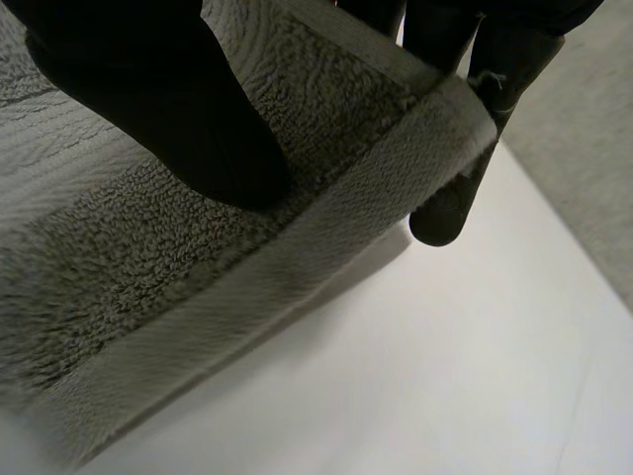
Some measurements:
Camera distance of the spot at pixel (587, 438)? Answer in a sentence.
From the viewpoint of this photo, the spot at pixel (587, 438) is 34.3 cm away.
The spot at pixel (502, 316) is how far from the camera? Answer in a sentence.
Relative to the camera, the spot at pixel (502, 316) sits at a depth of 33.6 cm.
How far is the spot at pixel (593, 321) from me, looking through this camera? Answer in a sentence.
Relative to the camera, the spot at pixel (593, 321) sits at a depth of 45.9 cm.
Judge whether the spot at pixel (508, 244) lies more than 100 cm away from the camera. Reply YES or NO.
NO.
